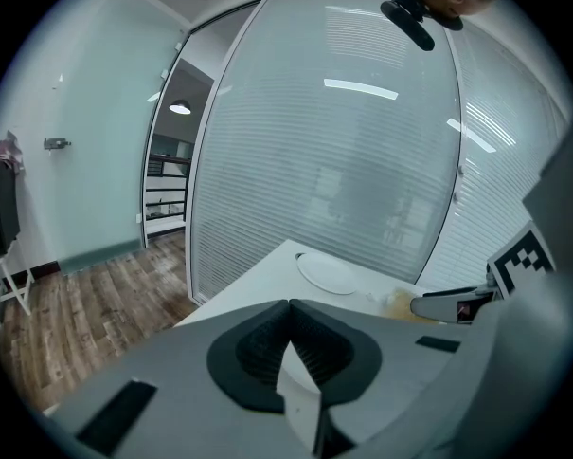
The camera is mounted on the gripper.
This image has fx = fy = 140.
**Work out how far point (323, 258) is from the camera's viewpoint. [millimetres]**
383 mm.

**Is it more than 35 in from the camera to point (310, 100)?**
no

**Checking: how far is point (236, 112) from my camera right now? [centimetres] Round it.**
Close to 51 cm.

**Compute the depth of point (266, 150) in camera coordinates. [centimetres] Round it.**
Point (266, 150) sits about 50 cm away.

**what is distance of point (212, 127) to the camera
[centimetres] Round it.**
Close to 56 cm.

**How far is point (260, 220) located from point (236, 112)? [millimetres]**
~503 mm

